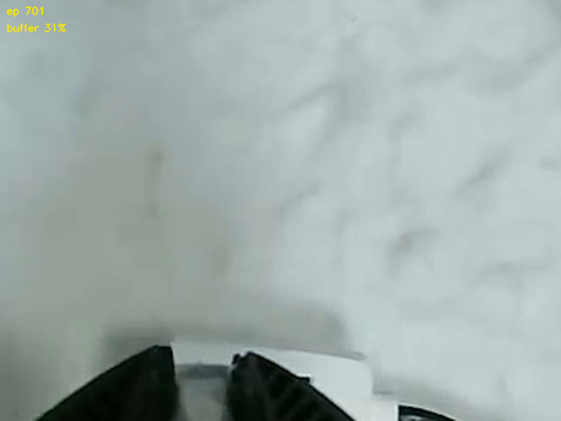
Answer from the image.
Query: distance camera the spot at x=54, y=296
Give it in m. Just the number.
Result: 0.184
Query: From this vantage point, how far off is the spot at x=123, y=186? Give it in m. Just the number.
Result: 0.196
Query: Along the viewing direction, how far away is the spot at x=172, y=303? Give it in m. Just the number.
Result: 0.188
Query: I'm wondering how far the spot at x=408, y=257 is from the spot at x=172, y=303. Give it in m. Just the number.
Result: 0.064
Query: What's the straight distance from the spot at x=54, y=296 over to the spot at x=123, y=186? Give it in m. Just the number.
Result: 0.035
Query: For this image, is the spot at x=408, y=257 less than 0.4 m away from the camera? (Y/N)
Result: Y
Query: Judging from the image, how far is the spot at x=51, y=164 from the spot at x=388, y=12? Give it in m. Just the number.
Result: 0.106
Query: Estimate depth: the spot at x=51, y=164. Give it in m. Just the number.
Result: 0.195
